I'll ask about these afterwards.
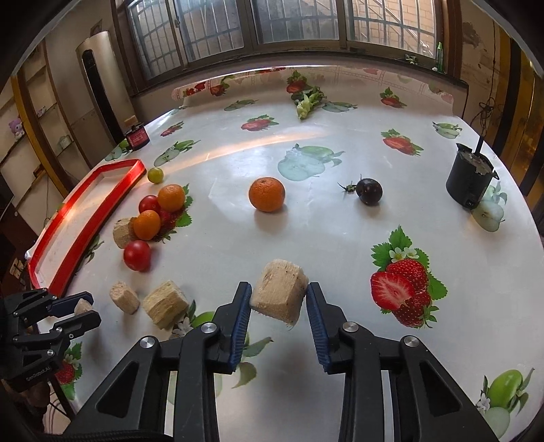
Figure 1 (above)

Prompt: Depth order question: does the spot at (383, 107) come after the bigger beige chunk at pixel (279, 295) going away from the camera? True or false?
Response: true

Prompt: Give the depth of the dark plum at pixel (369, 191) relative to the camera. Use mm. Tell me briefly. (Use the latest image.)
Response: 191 mm or so.

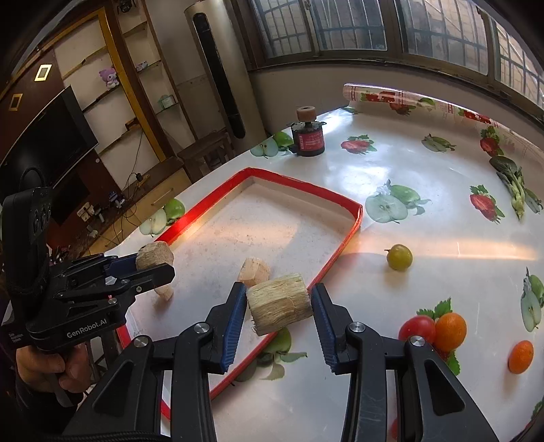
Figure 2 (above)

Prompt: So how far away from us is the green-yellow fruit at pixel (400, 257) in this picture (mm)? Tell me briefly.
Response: Estimated at 181 mm.

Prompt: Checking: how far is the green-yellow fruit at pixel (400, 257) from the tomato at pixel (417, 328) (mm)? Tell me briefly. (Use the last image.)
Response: Roughly 75 mm.

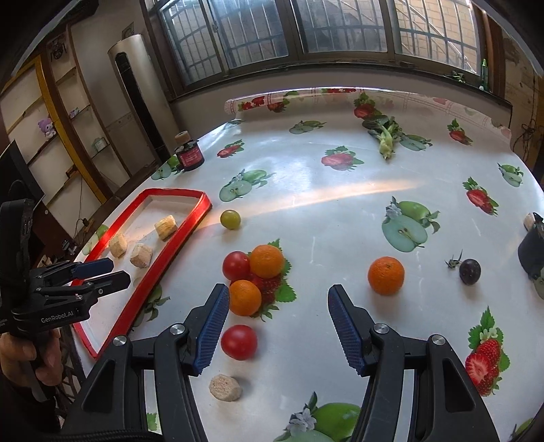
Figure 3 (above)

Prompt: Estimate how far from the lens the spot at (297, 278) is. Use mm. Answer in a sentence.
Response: The spot at (297, 278) sits about 213 mm away.

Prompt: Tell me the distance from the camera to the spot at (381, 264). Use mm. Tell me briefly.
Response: Approximately 172 mm.

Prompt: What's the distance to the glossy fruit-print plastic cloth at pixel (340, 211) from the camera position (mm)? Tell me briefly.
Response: Around 262 mm.

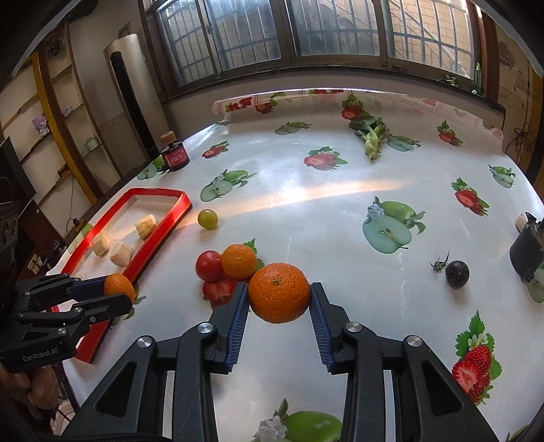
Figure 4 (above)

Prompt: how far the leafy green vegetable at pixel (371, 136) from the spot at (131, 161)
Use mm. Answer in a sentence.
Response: The distance is about 2280 mm.

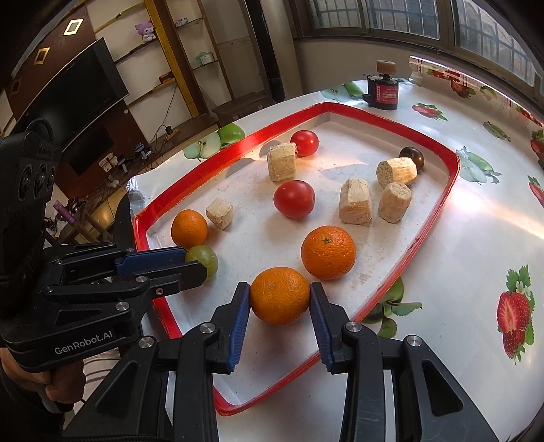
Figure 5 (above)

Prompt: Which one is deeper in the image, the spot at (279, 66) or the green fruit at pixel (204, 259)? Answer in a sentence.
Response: I think the spot at (279, 66).

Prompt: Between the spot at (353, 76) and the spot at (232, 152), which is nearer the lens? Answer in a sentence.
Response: The spot at (232, 152) is closest.

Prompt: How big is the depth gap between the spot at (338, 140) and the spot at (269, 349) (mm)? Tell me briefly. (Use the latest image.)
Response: 115 mm more distance.

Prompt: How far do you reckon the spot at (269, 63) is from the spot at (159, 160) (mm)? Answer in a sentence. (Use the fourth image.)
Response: They're about 1246 mm apart.

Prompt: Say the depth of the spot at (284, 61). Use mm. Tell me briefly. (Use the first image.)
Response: Somewhere near 977 mm.

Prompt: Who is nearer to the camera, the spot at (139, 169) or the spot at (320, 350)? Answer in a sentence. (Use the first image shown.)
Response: Pretty sure it's the spot at (320, 350).

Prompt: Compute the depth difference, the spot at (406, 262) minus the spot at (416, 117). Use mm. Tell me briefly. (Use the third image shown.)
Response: -196 mm, approximately.

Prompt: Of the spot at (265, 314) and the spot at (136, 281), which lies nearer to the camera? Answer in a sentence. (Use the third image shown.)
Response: The spot at (265, 314) is the nearer one.

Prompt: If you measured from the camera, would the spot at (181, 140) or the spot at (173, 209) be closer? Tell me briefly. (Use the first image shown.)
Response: Looks like the spot at (173, 209).

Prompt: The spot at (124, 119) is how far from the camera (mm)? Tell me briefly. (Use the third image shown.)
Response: 1478 mm, roughly.

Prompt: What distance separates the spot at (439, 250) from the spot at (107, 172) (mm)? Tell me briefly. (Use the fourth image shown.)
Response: approx 2407 mm

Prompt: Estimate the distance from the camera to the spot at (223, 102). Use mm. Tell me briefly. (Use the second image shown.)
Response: Roughly 1575 mm from the viewpoint.

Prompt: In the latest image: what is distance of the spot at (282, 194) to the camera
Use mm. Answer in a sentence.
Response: It's roughly 164 mm from the lens.

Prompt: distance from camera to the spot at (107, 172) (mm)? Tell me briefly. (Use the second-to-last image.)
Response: 1525 mm or so.

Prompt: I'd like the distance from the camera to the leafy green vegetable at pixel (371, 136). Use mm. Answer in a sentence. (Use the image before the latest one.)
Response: Its depth is about 339 mm.

